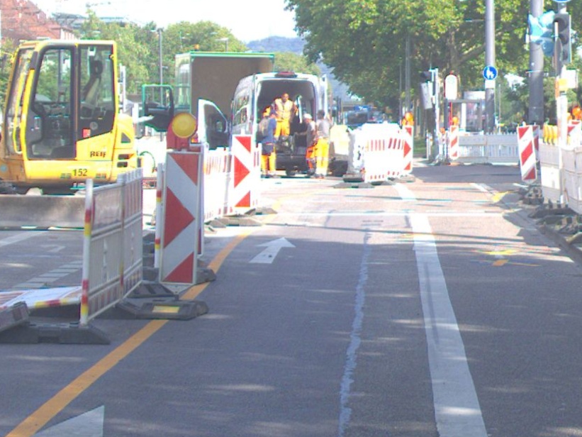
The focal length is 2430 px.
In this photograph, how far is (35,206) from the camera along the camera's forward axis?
106 ft

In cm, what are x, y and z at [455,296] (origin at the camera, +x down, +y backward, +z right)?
(68, -2134, 145)

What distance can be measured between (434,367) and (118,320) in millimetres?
3593

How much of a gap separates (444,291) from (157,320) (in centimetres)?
414

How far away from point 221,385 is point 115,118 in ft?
63.3

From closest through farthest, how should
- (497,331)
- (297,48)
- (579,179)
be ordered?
(497,331) < (579,179) < (297,48)

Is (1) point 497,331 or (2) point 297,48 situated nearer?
(1) point 497,331

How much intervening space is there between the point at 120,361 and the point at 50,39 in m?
18.9

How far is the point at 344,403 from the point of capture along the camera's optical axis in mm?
13539

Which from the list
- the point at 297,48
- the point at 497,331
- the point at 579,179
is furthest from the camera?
the point at 297,48

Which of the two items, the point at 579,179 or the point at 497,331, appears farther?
the point at 579,179

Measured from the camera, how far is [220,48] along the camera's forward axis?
73.6m

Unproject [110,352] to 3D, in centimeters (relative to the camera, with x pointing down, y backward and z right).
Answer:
(86, -1588, -117)

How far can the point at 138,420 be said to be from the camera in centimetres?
1258

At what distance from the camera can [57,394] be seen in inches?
533

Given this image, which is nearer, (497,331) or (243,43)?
(497,331)

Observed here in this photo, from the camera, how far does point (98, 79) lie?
109ft

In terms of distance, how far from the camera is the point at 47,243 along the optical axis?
28187mm

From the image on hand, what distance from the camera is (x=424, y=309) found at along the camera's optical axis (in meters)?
19.8

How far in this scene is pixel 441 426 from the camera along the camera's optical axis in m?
12.7

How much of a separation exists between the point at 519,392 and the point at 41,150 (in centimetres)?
1938

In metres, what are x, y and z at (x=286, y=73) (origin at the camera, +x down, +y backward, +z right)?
(-3.80, -64.26, -0.13)

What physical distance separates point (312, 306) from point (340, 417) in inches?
285
